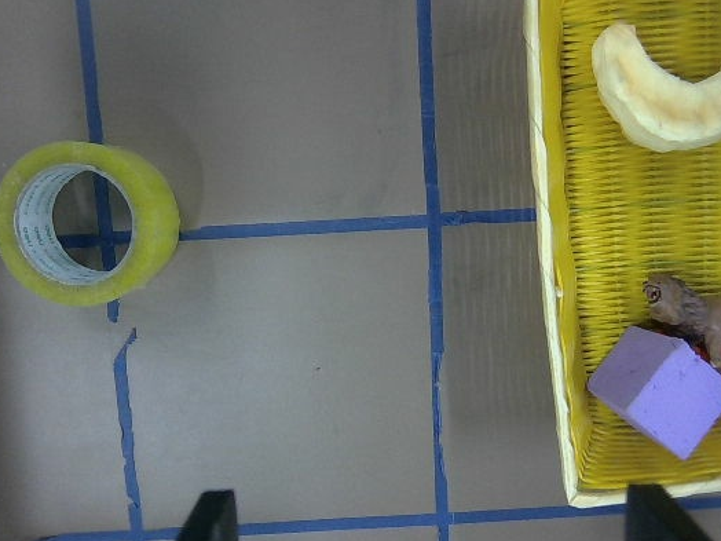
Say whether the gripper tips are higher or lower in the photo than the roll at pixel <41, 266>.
lower
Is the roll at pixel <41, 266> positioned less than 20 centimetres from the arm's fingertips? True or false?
false
